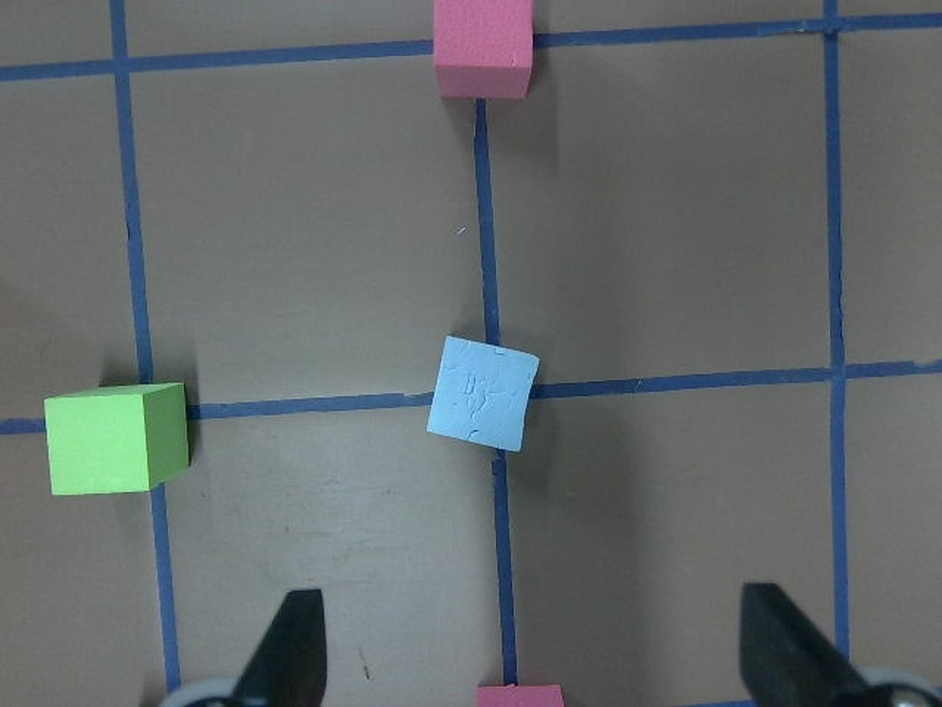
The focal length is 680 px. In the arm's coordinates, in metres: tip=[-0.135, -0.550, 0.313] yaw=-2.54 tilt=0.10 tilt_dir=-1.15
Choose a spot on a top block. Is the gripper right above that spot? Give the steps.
Top block: at (482, 36)
Going straight down, the gripper lands at: (492, 444)
Error right in the image ≈ -0.001 m
Error up in the image ≈ 0.243 m
Image right, in the arm's axes = (cos(yaw), sin(yaw)) = (cos(-2.54), sin(-2.54)) = (-0.824, -0.566)
Image up, in the arm's axes = (-sin(yaw), cos(yaw)) = (0.566, -0.824)
Move = error right * image right + error up * image up = -0.001 * (-0.824, -0.566) + 0.243 * (0.566, -0.824) = (0.138, -0.200) m
Target = tip + move = (-0.135, -0.550) + (0.138, -0.200) = (0.003, -0.750) m
Length of the move = sqrt(0.138^2 + (-0.200)^2) = 0.243 m
Lined up (within 0.02 m)? 0.243 >= 0.02, so no
